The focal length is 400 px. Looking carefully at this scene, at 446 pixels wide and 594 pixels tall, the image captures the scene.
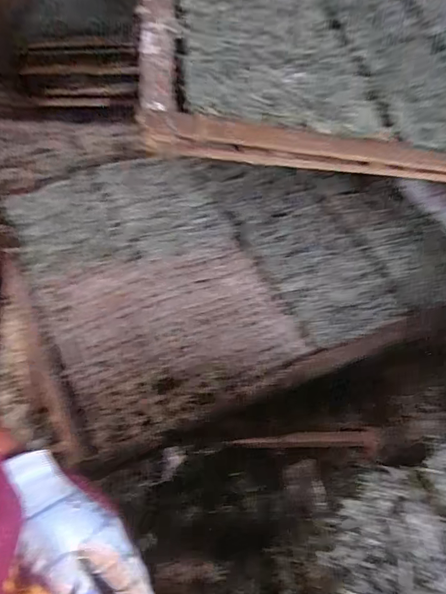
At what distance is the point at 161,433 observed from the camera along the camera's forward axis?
0.684m

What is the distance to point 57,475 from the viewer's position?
298 millimetres

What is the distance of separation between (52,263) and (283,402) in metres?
0.592

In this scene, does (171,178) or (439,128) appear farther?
(171,178)

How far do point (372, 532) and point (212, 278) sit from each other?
0.665 metres

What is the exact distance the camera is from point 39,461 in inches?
11.61

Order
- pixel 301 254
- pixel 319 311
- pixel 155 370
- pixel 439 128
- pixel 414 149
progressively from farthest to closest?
pixel 301 254 → pixel 319 311 → pixel 155 370 → pixel 439 128 → pixel 414 149

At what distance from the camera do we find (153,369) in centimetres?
76.7

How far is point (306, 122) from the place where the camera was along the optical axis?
20.55 inches

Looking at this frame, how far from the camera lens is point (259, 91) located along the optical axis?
527 millimetres

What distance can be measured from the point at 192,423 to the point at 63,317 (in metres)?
0.358

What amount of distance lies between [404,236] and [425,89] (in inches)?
14.14

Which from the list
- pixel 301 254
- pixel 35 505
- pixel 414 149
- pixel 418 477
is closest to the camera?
pixel 35 505

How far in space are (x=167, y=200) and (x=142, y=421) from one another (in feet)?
1.900

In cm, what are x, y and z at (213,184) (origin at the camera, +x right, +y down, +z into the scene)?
(-1.9, -24.6, 112.9)

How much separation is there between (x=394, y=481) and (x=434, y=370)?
51.4 cm

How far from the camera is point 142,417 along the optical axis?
0.702m

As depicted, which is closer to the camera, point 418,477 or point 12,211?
point 418,477

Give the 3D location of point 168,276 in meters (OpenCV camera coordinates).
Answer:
(-0.116, -0.020, 0.931)

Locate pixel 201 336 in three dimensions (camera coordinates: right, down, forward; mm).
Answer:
(-43, 96, 821)

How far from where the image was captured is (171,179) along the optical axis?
115.4 cm

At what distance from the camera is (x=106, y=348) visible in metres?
0.810

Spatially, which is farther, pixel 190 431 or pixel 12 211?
pixel 12 211
